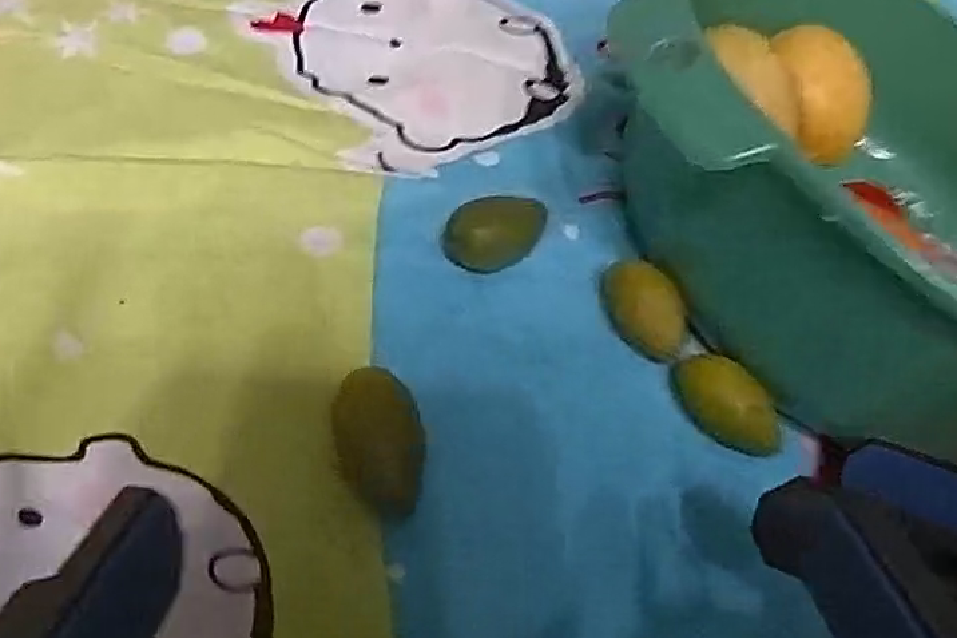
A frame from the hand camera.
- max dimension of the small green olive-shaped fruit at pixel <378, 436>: 3 cm
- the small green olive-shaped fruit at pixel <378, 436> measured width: 2 cm
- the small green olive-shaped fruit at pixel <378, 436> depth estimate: 16 cm
